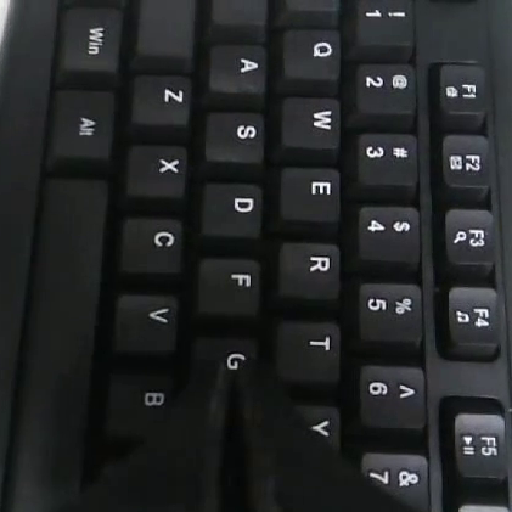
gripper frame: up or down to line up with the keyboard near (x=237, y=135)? up
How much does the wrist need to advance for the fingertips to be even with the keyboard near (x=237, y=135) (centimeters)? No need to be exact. 5 centimeters
